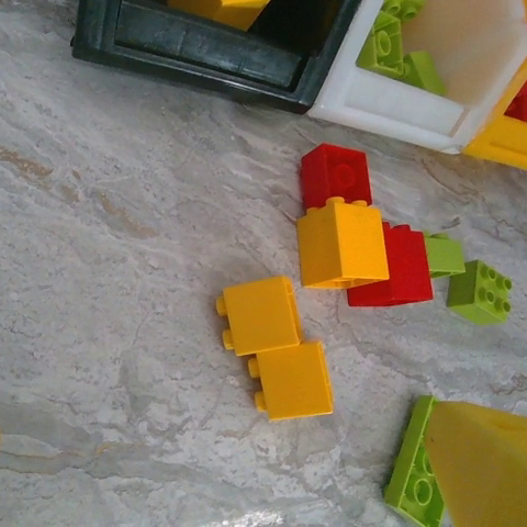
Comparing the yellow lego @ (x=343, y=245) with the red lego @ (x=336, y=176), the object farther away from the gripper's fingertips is the red lego.
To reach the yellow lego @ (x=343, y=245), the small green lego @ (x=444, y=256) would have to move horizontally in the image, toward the left.
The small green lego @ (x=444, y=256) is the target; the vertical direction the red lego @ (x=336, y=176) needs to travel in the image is down.
